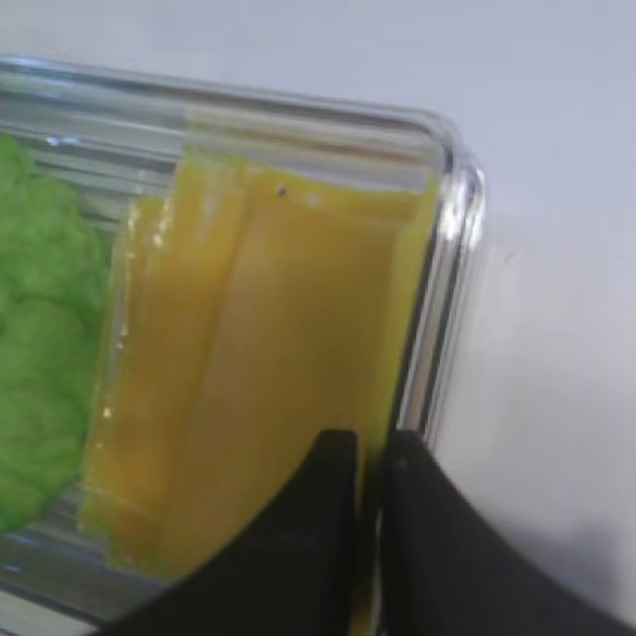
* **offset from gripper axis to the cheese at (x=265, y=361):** Left by 0.023m / up by 0.010m.
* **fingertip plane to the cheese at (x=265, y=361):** 0.049m.
